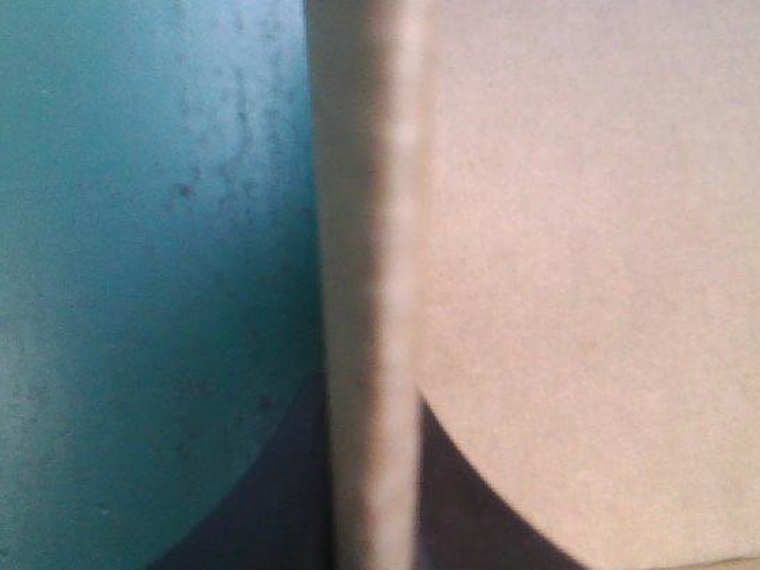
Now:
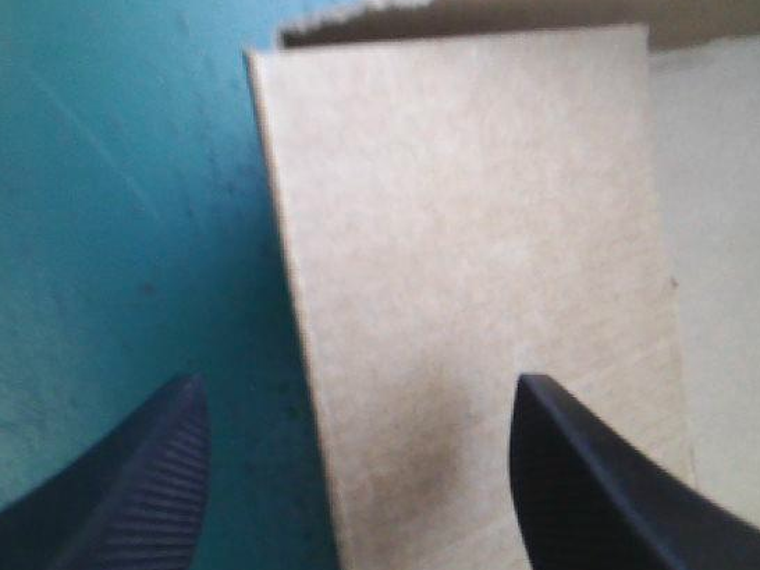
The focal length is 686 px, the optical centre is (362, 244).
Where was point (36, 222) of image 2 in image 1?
[66, 92]
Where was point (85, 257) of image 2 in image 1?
[115, 140]
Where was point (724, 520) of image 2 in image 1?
on the gripper
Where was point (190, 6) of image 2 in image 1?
out of view
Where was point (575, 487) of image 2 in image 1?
on the gripper
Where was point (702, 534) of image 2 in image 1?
on the gripper
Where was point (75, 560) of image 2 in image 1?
on the gripper
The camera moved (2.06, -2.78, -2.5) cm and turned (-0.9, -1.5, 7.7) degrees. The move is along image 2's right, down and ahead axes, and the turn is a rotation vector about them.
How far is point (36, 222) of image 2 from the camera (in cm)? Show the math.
Same point in image 1: (66, 92)
Lens distortion: small
Without the rotation = (66, 92) rotated by (0.9, 1.5, -7.7) degrees = (68, 122)
Parallax in y = 122 − 222 = -100 px
Pixels from centre = 122 − 244 = -122 px
Depth = (focal length × move down − pixels from centre × move ahead) ÷ parallax = (686 × (-2.78) − (-122) × (-2.5)) ÷ (-100) = (-1907.08 − 305) ÷ (-100) = -2212.08 ÷ (-100) = 22.1 cm
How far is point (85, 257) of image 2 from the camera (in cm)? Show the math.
Same point in image 1: (115, 140)
Lens distortion: small
Without the rotation = (115, 140) rotated by (0.9, 1.5, -7.7) degrees = (122, 163)
Parallax in y = 163 − 257 = -94 px
Pixels from centre = 163 − 244 = -81 px
Depth = (focal length × move down − pixels from centre × move ahead) ÷ parallax = (686 × (-2.78) − (-81) × (-2.5)) ÷ (-94) = (-1907.08 − 202.5) ÷ (-94) = -2109.58 ÷ (-94) = 22.4 cm
